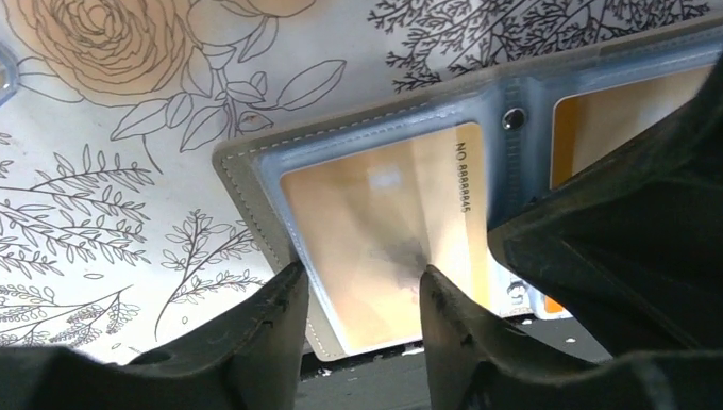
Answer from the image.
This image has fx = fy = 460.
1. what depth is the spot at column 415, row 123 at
4.7 in
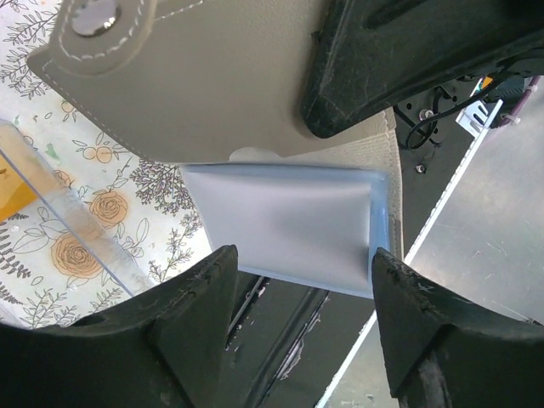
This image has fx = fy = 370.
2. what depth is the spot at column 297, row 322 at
14.0 in
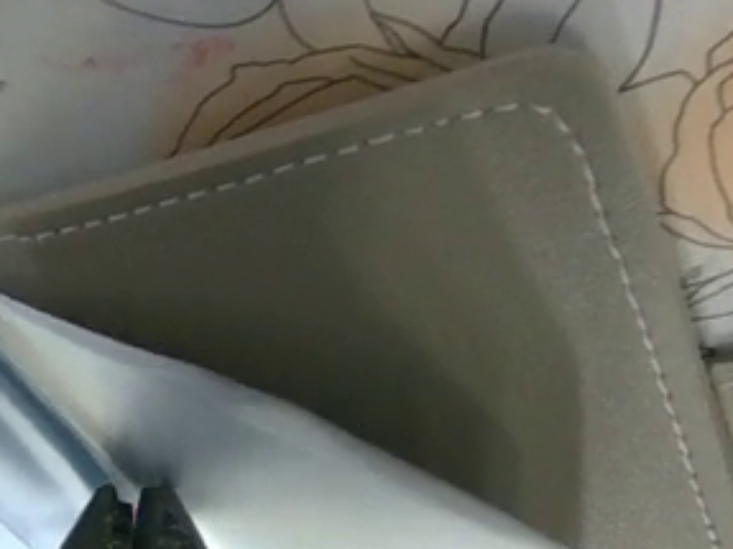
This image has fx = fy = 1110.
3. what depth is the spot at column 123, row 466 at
5.3 in
